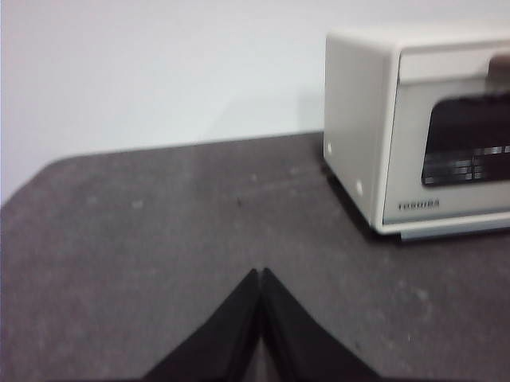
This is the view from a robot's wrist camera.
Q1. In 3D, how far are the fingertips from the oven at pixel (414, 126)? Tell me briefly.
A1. Around 10 in to the oven at pixel (414, 126).

